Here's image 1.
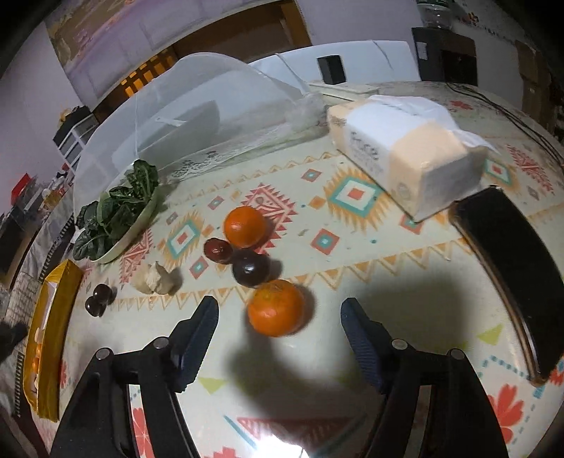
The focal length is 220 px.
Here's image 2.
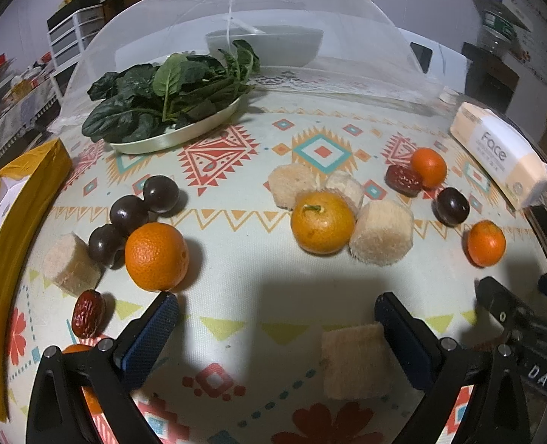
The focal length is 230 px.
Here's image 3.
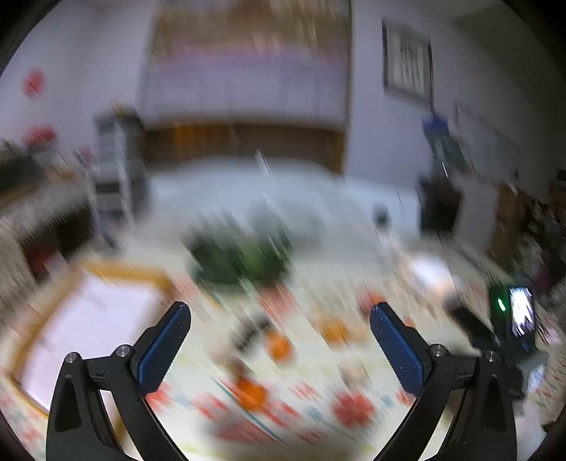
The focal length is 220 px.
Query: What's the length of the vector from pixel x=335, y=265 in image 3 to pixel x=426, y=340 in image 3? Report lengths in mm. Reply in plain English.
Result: 271 mm or so.
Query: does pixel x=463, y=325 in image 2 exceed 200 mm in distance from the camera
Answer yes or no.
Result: No.
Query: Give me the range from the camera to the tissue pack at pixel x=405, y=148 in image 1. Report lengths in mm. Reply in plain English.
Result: It's about 115 mm away.
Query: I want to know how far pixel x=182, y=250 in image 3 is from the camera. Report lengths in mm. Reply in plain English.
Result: It's about 518 mm away.
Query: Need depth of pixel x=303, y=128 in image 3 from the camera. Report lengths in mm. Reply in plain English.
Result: The depth is 1395 mm.
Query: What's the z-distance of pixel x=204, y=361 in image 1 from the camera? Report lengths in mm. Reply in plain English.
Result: Roughly 131 mm from the viewpoint.
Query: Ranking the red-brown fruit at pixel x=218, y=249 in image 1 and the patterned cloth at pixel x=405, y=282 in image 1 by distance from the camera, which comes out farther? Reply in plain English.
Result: The red-brown fruit is the farther one.
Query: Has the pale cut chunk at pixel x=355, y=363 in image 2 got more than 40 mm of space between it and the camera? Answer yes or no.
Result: Yes.
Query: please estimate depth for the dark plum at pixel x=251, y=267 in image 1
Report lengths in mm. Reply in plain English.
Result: Somewhere near 141 mm.
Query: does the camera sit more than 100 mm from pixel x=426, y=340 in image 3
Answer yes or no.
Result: Yes.
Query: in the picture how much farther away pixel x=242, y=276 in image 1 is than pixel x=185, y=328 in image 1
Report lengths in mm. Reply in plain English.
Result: 61 mm farther.
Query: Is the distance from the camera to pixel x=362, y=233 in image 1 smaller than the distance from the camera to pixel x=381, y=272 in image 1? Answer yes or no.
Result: No.
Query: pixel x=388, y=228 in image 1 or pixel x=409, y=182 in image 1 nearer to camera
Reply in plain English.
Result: Looks like pixel x=409, y=182 in image 1.
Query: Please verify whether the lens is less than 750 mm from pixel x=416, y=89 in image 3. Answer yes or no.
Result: No.
